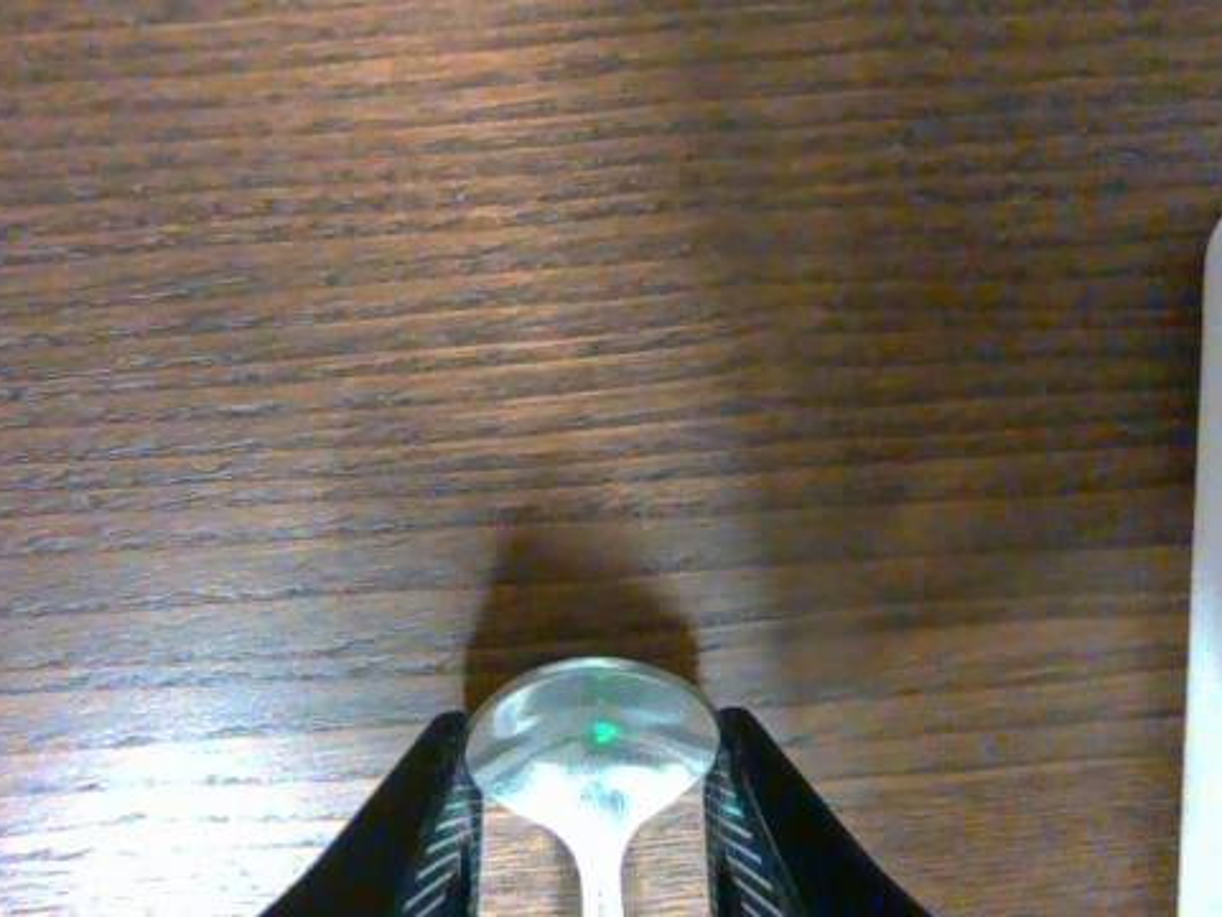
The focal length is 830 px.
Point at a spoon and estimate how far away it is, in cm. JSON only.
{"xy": [594, 737], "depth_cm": 9.7}
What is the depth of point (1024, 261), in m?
0.085
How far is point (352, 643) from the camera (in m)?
0.095
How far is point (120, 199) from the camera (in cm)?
7.9
